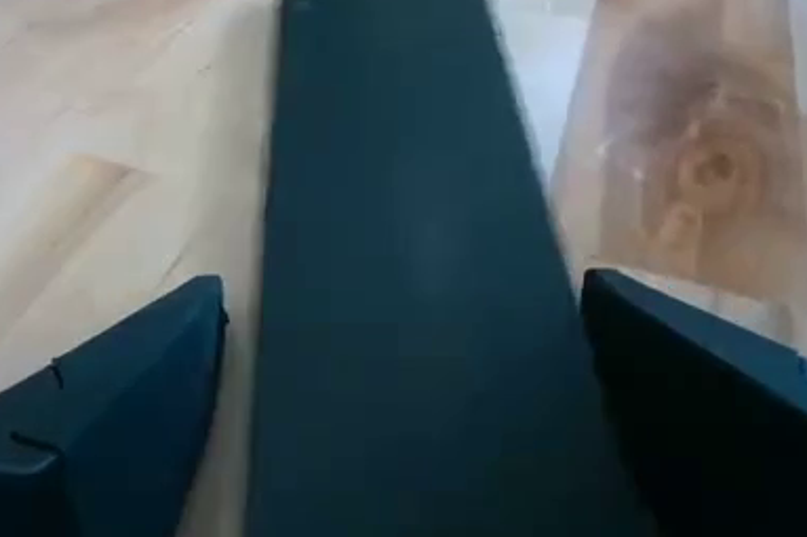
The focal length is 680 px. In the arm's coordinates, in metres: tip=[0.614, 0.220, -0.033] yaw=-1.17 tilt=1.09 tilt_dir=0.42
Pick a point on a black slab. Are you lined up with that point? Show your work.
Black slab: pixel (407, 281)
Going straight down, the gripper lands at: (427, 310)
Offset right in the image ≈ -0.003 m
Offset up in the image ≈ 0.000 m
Image right, in the arm's axes = (cos(yaw), sin(yaw)) = (cos(-1.17), sin(-1.17)) = (0.390, -0.921)
Image up, in the arm's axes = (-sin(yaw), cos(yaw)) = (0.921, 0.390)
Move = offset right × image right + offset up × image up = -0.003 × (0.390, -0.921) + 0.000 × (0.921, 0.390) = (-0.001, 0.003) m
New position = tip + move = (0.614, 0.220) + (-0.001, 0.003) = (0.613, 0.223) m
Distance to move = √((-0.001)² + 0.003²) = 0.003 m
Lined up (within 0.02 m)? 0.003 < 0.02, so yes
